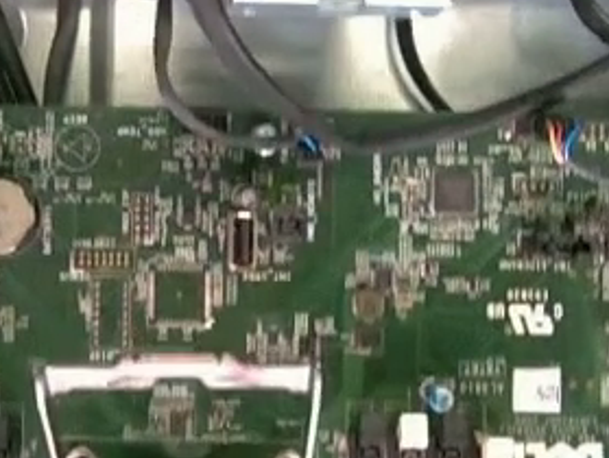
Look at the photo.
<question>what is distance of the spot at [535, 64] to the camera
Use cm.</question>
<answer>25.7</answer>
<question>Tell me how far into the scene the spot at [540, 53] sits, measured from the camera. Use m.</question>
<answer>0.257</answer>
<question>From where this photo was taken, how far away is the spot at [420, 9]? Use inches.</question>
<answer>6.3</answer>
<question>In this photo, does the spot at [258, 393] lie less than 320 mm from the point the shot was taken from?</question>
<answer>Yes.</answer>
